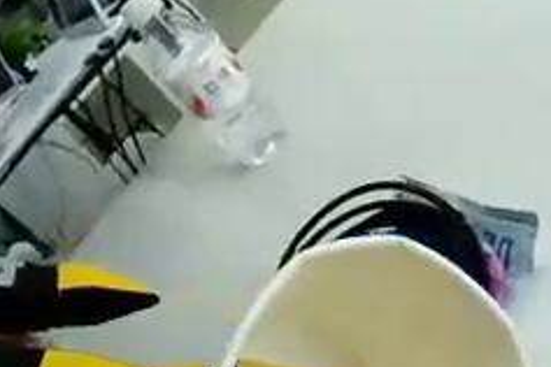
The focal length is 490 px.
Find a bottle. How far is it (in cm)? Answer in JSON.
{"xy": [196, 66], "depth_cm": 37.4}
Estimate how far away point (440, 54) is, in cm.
35.6
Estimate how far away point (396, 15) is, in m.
0.45
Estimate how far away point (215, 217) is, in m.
0.42
